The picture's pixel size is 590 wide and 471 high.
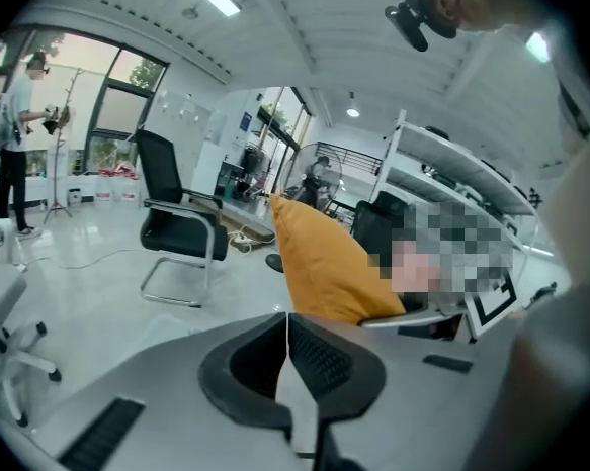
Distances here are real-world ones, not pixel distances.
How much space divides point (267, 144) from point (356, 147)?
4486mm

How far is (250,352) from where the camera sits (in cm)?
6.4

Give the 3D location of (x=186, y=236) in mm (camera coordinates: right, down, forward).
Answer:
(-649, 1, 799)

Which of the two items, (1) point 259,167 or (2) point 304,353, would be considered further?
(1) point 259,167

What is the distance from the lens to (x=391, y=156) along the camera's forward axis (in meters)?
1.181

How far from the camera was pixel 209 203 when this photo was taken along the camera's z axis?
8.772 ft

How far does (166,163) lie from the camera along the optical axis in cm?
72.5

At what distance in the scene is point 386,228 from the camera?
1142 mm

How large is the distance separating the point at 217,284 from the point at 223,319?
0.370 metres

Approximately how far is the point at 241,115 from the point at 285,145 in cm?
309.8

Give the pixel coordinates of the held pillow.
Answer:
[323,269]

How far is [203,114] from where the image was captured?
2.087m

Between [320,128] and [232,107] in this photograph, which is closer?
[232,107]

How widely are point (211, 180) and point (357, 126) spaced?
735.7cm

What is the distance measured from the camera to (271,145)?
17.237 ft

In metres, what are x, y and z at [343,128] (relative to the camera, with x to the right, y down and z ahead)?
(2.540, -5.489, 6.845)

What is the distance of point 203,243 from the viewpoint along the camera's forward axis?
811mm

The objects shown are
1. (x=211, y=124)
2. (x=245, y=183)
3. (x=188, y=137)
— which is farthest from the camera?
(x=245, y=183)
